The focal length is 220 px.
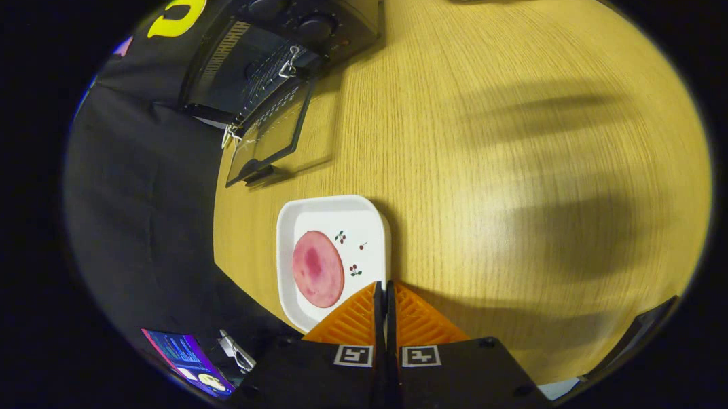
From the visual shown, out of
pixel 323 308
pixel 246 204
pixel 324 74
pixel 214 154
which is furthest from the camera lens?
pixel 214 154

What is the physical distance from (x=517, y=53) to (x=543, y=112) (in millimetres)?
70

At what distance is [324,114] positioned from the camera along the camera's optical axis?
239 mm

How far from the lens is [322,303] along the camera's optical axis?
189 mm

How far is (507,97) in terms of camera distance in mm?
109

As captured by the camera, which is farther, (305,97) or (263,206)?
(263,206)

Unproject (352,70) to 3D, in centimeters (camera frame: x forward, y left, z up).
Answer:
(21.8, 2.0, 18.6)

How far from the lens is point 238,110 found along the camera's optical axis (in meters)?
0.338

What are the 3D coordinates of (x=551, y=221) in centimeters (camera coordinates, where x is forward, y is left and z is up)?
(9.2, -10.7, -1.3)

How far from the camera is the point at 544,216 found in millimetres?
95

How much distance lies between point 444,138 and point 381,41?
186 mm

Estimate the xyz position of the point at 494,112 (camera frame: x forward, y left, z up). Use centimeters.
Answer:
(11.6, -8.7, 7.1)

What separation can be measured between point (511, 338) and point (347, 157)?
224 millimetres

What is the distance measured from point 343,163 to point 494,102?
0.147 metres

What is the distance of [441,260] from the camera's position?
0.137 meters

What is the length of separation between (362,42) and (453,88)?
5.72 inches

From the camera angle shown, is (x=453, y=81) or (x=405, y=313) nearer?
(x=405, y=313)

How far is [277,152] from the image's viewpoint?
0.679 ft

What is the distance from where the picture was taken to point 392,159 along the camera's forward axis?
0.563 feet

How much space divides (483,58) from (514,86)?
4.4 cm

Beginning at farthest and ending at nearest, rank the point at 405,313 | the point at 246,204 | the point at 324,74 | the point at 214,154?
the point at 214,154 > the point at 246,204 > the point at 324,74 > the point at 405,313

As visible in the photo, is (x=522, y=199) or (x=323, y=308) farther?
(x=323, y=308)

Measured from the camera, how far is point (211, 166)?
0.837 metres
